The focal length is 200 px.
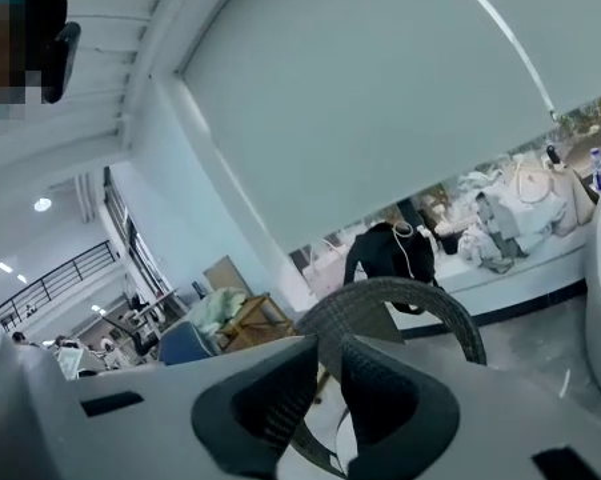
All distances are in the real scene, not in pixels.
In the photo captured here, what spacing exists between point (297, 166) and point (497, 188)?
1.013 meters

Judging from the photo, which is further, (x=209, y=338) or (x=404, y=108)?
(x=209, y=338)

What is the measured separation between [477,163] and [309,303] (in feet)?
4.245

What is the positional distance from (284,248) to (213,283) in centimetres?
86.5

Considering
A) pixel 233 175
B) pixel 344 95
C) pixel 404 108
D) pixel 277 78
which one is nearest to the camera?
pixel 404 108

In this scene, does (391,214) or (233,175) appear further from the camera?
(233,175)

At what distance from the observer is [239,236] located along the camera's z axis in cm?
138.1

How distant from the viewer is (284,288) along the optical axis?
1.414 m

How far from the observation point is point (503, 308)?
0.638 metres

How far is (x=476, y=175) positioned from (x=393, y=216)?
57.4cm

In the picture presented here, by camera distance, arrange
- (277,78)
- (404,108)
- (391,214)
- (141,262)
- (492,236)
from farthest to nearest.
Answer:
1. (141,262)
2. (391,214)
3. (277,78)
4. (404,108)
5. (492,236)

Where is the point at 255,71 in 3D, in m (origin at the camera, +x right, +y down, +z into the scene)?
(-0.301, -1.011, 1.011)

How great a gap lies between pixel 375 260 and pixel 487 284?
1.790ft

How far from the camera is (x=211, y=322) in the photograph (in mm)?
1073

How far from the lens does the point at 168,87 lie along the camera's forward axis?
126.9 centimetres

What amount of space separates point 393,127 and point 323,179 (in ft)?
1.496

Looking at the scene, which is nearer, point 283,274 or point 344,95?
point 344,95

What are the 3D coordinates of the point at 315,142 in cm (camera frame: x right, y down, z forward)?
(7.0, -52.7, 101.9)

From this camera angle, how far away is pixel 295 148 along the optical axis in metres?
1.096

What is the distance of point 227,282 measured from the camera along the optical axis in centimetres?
170.1

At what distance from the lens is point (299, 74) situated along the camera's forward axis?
895mm

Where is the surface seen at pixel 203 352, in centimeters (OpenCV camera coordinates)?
(-49.8, 55.6, 90.0)

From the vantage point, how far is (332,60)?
783 mm
